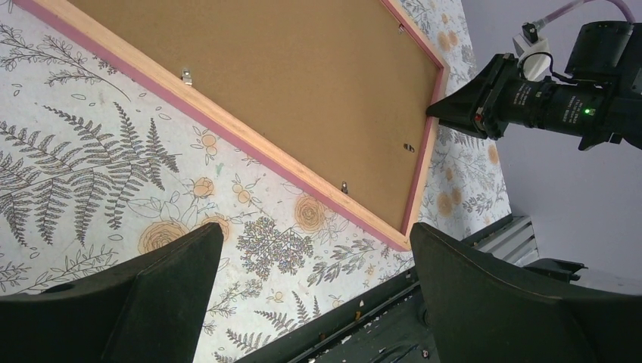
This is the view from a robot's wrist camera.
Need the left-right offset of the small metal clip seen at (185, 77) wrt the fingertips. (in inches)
left 4.6 inches
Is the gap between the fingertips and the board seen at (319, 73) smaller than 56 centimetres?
yes
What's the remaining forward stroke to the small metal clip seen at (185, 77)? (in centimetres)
16.8 centimetres
